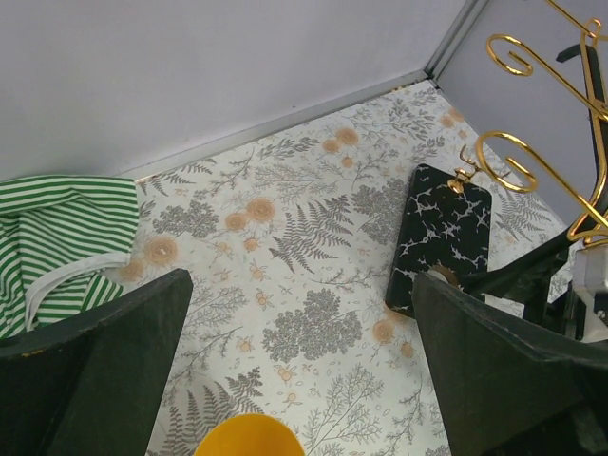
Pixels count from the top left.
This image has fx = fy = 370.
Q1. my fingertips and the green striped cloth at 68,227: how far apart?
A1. ~16.3in

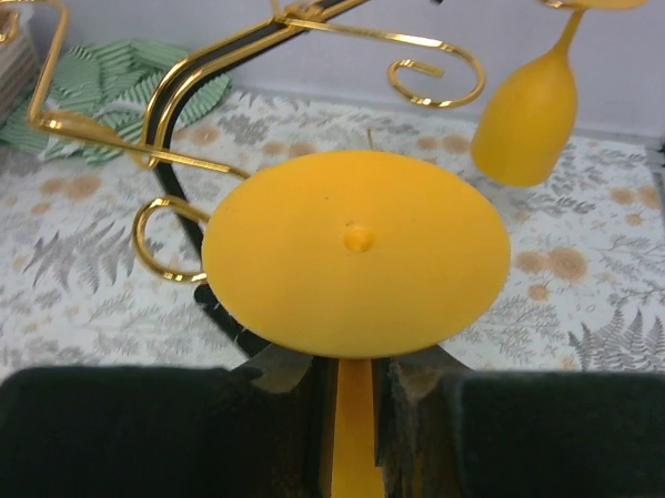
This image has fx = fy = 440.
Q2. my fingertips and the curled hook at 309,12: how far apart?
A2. ~8.0in

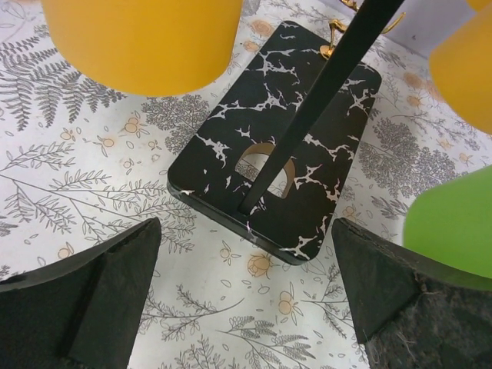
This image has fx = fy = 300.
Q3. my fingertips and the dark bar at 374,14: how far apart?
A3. ~3.9in

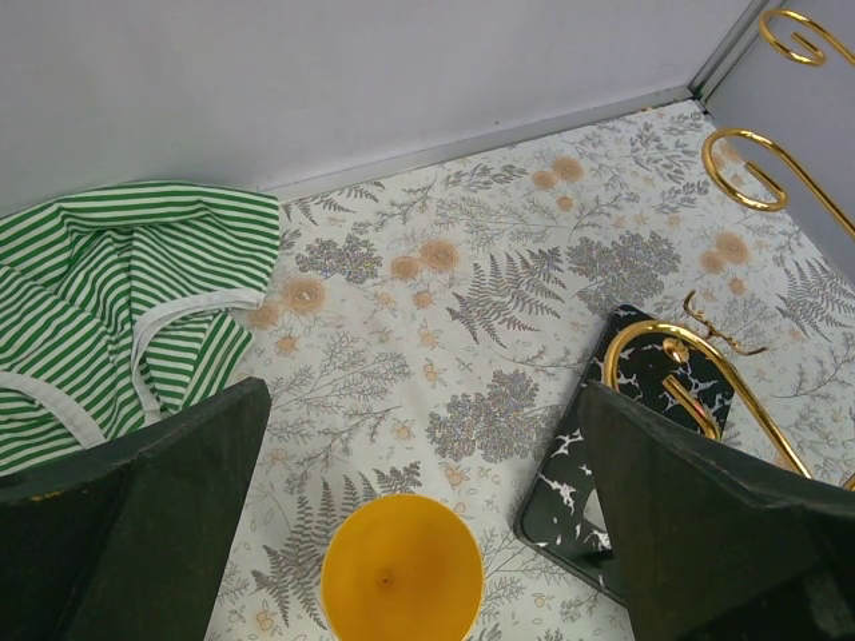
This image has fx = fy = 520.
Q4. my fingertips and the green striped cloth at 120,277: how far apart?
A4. ~16.1in

